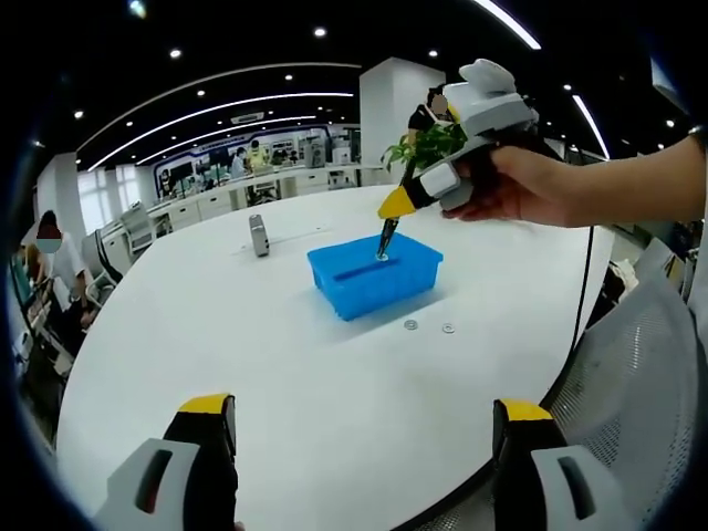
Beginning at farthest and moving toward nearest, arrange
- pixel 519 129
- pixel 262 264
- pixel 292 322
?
pixel 262 264, pixel 292 322, pixel 519 129

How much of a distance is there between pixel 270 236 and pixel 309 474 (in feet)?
1.835

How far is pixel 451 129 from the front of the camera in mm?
602

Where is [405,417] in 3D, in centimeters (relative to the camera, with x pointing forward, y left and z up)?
(17.8, -3.4, -11.6)

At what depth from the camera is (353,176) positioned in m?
3.687

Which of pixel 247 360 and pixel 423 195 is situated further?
pixel 247 360

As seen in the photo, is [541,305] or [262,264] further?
[262,264]

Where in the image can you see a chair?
(647, 409)

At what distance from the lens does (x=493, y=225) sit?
2.037ft

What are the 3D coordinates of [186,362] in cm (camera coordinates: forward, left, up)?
(22.1, 23.0, -9.9)

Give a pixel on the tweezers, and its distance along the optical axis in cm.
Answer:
[385,238], 25.3 cm

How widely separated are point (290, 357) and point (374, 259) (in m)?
0.225

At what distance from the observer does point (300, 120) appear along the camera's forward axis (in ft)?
13.514

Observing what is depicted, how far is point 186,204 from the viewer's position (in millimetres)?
1790

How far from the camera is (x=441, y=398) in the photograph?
0.191m

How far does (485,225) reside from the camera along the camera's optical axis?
610 mm

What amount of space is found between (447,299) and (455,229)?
1.044 ft

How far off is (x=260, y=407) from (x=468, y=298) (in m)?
0.302

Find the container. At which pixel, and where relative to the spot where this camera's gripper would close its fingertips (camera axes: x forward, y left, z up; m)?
[374,278], offset (0.157, -0.006, 0.066)

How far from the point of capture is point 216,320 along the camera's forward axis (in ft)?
0.957
